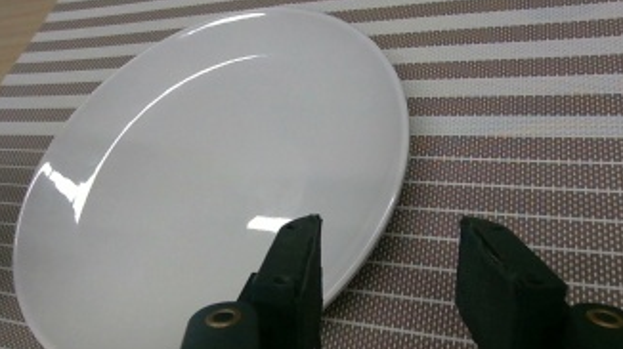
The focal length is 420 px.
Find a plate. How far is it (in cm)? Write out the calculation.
Location: (237, 134)
Edge pixels: (14, 258), (405, 110)
Apparent size = √((405 - 14)² + (258 - 110)²) = 418 px
Actual size ≈ 19.7 cm
Depth = focal length × actual size / apparent size = 420 × 19.7 / 418 = 19.8 cm
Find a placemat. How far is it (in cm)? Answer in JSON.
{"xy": [583, 100], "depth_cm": 17.6}
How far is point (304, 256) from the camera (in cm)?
8.1
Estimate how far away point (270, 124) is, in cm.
21.3
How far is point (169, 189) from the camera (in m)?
0.213
